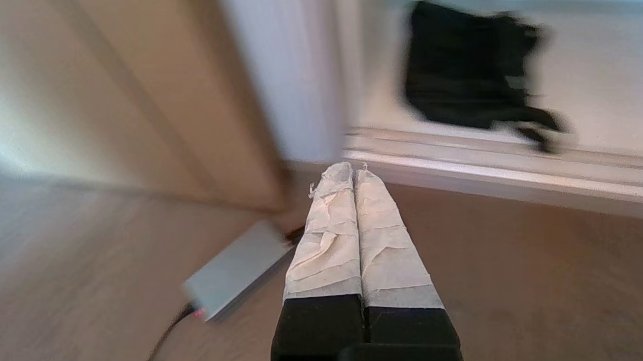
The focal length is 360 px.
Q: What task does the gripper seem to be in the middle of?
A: Unclear; nothing is being held
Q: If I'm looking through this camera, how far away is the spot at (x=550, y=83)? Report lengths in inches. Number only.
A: 33.8
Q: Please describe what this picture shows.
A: A gripper with two pale-wrapped fingers points over a brownish floor, with a silver box-like device with a cable on the left and a black, fabric-like item on a white surface at the upper right.
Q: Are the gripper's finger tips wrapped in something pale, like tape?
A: Yes, whitish wrapping
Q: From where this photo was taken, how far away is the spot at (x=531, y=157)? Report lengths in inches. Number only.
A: 30.4
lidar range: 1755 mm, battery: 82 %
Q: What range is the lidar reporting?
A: The lidar is reporting a range of 1755 mm.
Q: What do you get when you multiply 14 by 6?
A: Multiplying 14 by 6 gives 84.
